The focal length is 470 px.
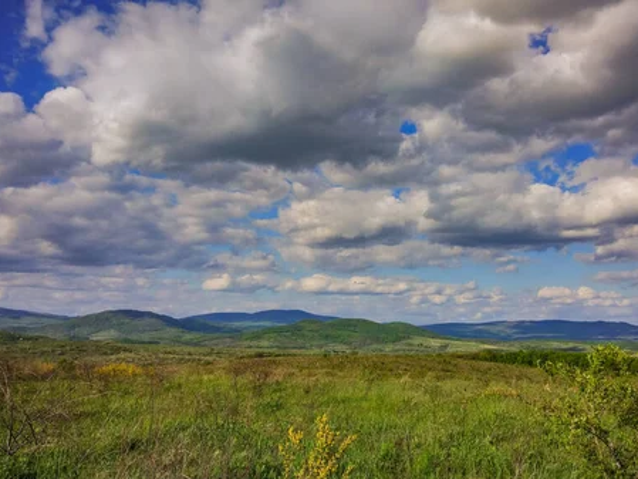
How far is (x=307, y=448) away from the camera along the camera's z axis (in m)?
8.34

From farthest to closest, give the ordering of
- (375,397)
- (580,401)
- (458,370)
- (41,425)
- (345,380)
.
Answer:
1. (458,370)
2. (345,380)
3. (375,397)
4. (41,425)
5. (580,401)

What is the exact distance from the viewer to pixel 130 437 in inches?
322

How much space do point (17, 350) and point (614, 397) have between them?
27.6 m

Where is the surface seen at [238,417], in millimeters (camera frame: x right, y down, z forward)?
(-1948, 4345, 11494)

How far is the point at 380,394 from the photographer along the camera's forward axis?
53.3 feet

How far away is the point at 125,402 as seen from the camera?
13.6 meters

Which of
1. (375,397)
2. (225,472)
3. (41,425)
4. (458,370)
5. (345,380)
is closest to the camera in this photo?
(225,472)

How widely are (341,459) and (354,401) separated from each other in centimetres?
777

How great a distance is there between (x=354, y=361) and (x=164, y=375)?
50.4 ft

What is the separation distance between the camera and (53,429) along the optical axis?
8532 millimetres

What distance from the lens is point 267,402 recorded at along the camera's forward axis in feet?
47.5

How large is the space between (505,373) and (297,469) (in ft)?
82.3

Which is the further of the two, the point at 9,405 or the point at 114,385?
the point at 114,385

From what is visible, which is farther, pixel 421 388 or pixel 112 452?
pixel 421 388

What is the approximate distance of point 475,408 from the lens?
43.8ft

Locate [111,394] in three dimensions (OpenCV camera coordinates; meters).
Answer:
(-6.76, 5.12, 15.71)

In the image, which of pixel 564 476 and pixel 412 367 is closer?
pixel 564 476

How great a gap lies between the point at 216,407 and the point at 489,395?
951cm

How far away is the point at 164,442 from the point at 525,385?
16.7 meters

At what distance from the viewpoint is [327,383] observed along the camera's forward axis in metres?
19.6

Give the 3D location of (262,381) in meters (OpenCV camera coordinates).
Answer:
(-2.31, 5.90, 19.44)

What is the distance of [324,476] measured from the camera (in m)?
5.29
